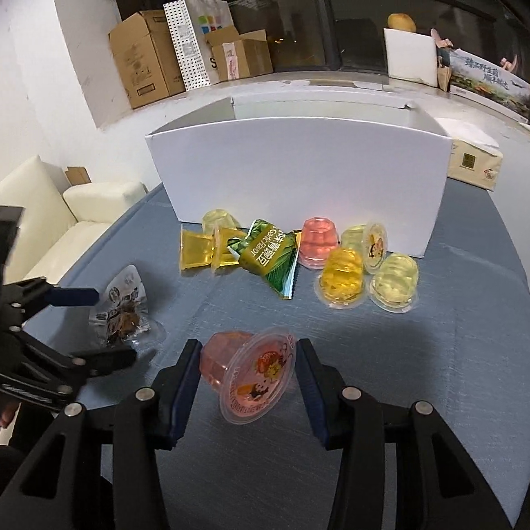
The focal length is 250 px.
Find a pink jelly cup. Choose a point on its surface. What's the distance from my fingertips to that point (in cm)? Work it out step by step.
Where the fingertips would meet: at (248, 350), depth ≈ 12.9 cm
Pink jelly cup: at (317, 236), depth ≈ 20.6 cm
Forward = object depth - fingertip depth = 20.6 - 12.9 = 7.7 cm
Right of the fingertips ≈ 6.0 cm
Down from the fingertips ≈ -7.5 cm
Straight-line distance = √(forward² + right² + down²) = √(7.7² + 6.0² + (-7.5)²) = 12.3 cm
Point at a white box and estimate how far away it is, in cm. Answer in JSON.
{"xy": [351, 163], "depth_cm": 16.6}
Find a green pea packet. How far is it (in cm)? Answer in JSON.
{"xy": [267, 252], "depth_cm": 20.3}
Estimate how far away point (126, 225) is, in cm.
33.7
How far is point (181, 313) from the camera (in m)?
0.21
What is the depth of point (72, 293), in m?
0.21
